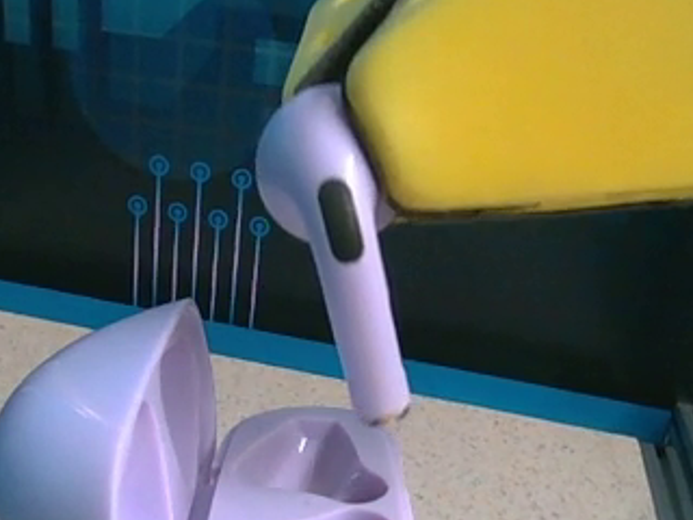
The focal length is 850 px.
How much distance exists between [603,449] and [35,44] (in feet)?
1.820

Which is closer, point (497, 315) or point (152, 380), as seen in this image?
point (152, 380)

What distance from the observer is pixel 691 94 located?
7.4 cm

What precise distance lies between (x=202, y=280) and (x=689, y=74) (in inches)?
27.28

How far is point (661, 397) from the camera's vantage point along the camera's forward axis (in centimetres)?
70.6

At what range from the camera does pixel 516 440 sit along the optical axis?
62.3cm

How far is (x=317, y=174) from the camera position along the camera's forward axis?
0.262ft

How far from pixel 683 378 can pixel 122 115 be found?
511 mm

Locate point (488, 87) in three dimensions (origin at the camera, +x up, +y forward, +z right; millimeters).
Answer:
(15, 76, 12)

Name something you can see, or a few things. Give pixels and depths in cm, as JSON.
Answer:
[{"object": "lilac earbud", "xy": [338, 252], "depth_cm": 7.9}]

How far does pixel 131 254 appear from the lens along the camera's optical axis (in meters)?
0.750

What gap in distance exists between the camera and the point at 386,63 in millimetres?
77

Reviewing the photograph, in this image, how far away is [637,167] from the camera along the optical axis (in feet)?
0.250

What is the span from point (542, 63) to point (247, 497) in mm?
51

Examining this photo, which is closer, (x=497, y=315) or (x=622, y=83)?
(x=622, y=83)

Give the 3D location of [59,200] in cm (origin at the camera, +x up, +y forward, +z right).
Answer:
(5.3, 74.4, -25.6)

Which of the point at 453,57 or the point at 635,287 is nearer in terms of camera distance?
the point at 453,57

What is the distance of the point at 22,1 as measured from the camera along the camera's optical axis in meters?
0.685
